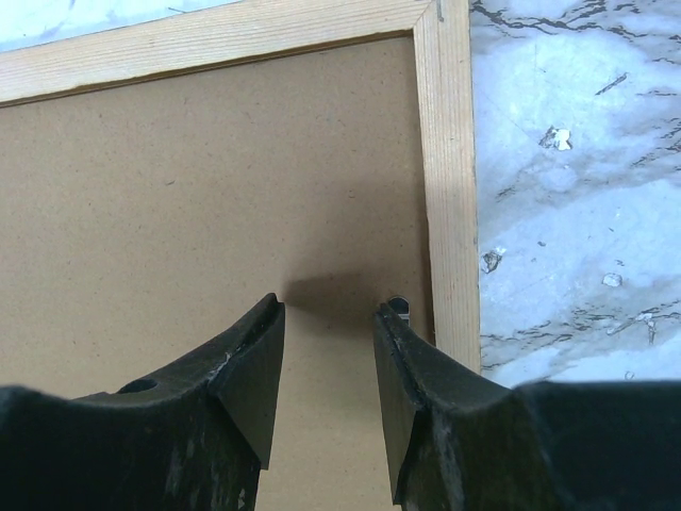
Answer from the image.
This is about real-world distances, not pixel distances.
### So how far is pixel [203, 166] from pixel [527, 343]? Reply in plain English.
Measured in 3D, the distance from pixel [203, 166] to pixel [527, 343] is 0.136 meters.

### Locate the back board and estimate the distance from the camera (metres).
[192, 192], 0.151 meters

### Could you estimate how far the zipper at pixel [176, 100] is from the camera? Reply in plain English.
The camera can't see the zipper from here.

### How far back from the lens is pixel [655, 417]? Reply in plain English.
The camera is separated from pixel [655, 417] by 0.031 meters.

